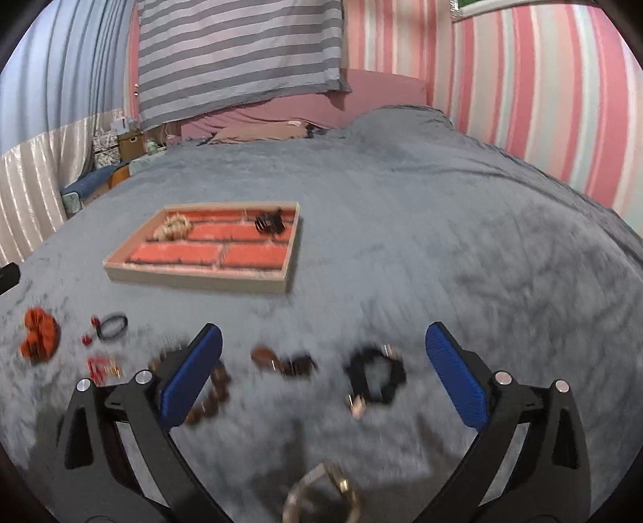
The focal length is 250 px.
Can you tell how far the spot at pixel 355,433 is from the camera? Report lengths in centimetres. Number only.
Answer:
18.2
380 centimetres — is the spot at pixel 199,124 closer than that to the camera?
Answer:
Yes.
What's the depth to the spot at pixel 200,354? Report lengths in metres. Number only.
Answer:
0.083
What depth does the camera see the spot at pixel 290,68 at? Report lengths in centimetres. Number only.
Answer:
143.8
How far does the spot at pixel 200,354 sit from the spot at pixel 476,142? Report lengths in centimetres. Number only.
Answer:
138.9
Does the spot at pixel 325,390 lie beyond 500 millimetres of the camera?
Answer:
No.
